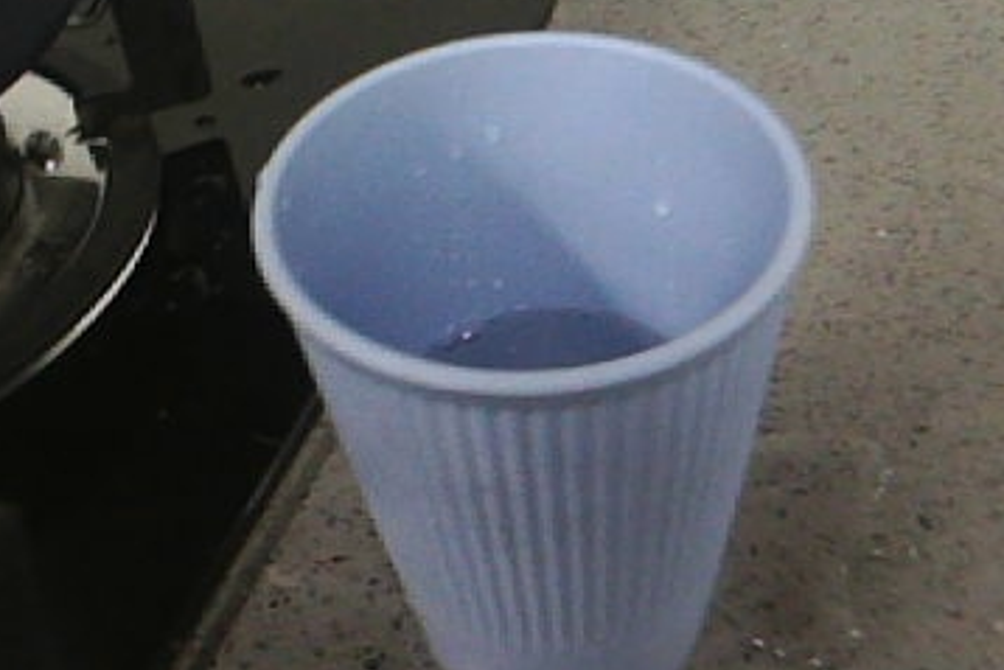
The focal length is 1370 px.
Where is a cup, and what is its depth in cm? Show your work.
Position in the image: (534, 242)
Opposite edges: (455, 43), (708, 605)
Size in pixels = √((708 − 455)² + (605 − 43)²) = 616 px
Actual size ≈ 11.0 cm
Depth = focal length × actual size ÷ size in pixels = 1370 × 11.0 ÷ 616 = 24.5 cm
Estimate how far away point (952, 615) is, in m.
0.273
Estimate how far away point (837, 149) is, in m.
0.386
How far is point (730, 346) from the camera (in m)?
0.185
